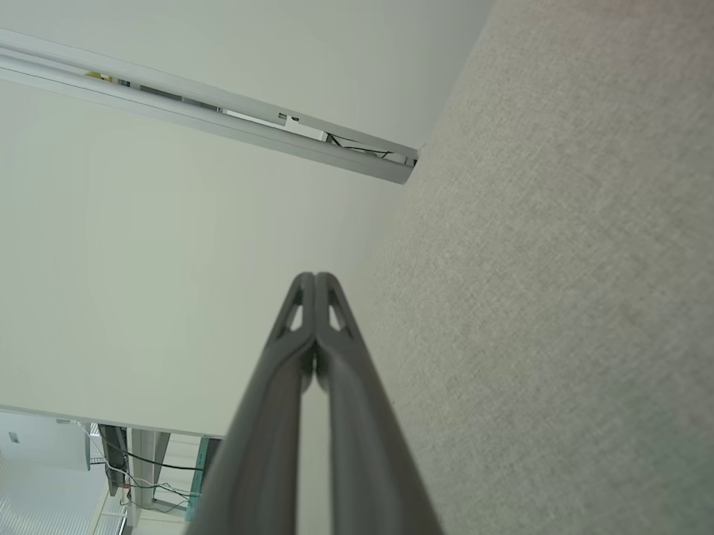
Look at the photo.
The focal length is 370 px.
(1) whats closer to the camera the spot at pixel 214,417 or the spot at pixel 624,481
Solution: The spot at pixel 624,481.
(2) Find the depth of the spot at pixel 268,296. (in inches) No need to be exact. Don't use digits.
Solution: Thirty-three inches.
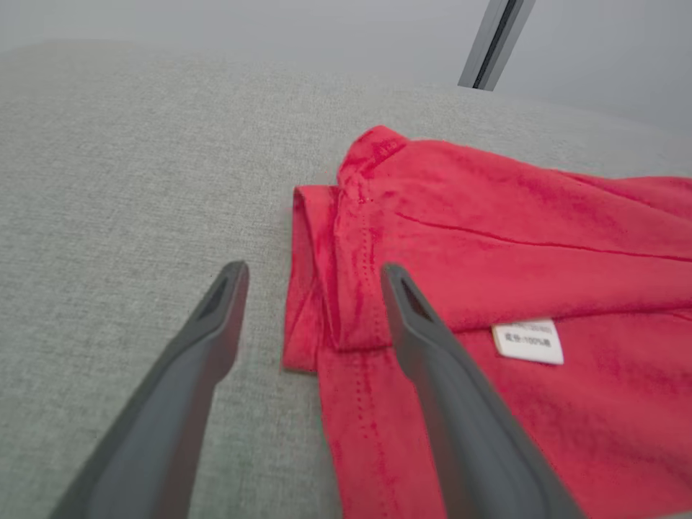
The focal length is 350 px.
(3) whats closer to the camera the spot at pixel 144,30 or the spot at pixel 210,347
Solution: The spot at pixel 210,347.
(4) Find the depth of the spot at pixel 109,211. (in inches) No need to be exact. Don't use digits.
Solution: Six inches.
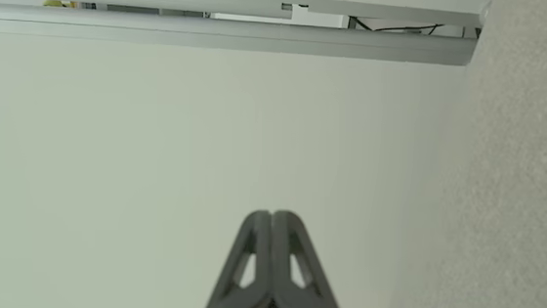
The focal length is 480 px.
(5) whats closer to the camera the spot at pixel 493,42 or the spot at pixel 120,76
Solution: The spot at pixel 493,42.
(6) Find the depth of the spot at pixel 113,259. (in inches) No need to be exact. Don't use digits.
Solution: Thirty-five inches.
